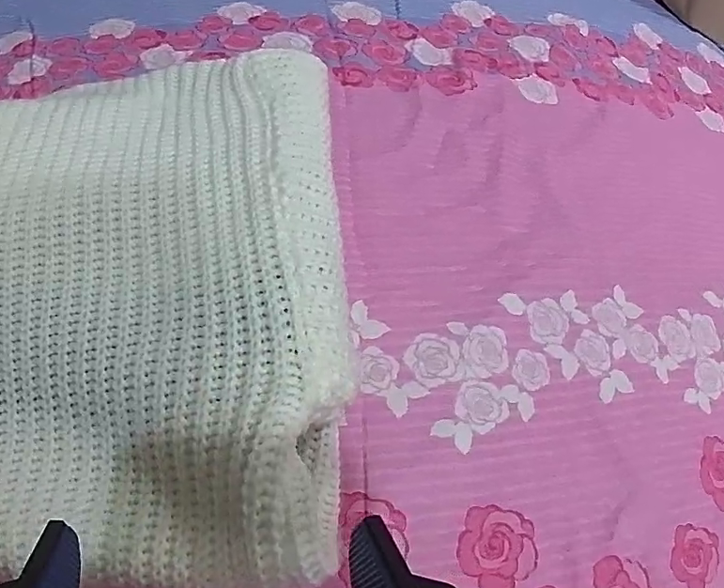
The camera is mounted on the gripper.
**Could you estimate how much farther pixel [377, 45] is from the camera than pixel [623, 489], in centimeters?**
17.3 cm

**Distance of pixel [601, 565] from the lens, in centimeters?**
21.9 cm

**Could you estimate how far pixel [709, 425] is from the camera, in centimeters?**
26.6 cm

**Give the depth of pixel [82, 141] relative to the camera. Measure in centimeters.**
23.8 cm

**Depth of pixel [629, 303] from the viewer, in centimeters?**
30.2 cm

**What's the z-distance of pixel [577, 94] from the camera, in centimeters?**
41.7 cm

